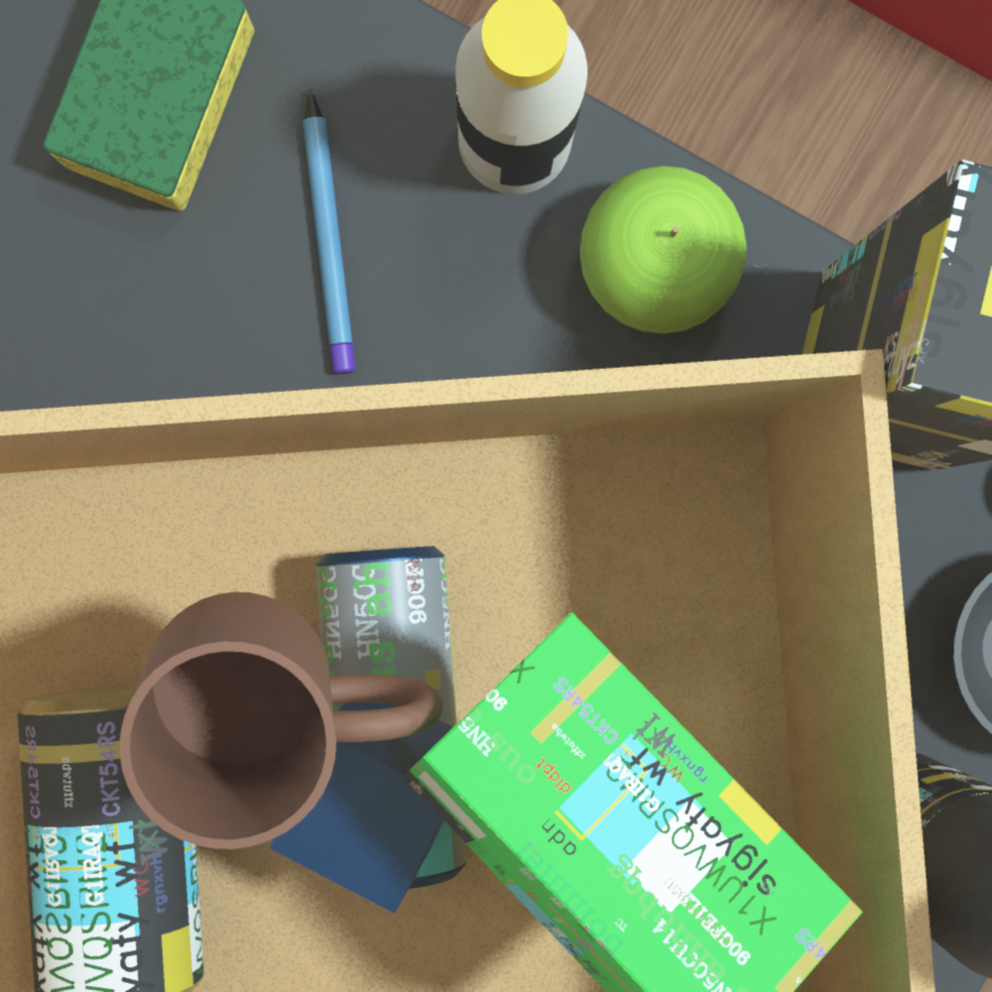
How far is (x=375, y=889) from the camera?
54.8 cm

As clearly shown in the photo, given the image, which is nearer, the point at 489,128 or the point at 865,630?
the point at 865,630

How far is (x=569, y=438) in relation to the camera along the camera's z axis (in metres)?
0.654

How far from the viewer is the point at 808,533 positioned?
1.906 ft

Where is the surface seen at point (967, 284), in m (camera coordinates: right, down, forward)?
(0.146, -0.065, 0.469)

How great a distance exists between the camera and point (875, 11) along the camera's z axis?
126.7 cm

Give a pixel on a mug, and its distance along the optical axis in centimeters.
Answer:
(249, 721), 54.5 centimeters

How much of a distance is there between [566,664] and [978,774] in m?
0.262

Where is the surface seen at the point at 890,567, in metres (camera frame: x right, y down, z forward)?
(0.126, 0.023, 0.487)

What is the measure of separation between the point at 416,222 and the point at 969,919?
14.12 inches

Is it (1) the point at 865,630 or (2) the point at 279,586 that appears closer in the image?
(1) the point at 865,630

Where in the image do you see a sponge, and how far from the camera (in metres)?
(150, 93), 0.627 metres

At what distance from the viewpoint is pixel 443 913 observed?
0.646m

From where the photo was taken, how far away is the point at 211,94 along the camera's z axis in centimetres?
63.1

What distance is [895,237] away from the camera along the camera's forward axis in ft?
1.757

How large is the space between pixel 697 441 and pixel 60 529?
0.276 meters

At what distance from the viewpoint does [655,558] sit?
653 mm

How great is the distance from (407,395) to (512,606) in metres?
0.186

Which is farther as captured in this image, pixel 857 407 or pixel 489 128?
pixel 489 128
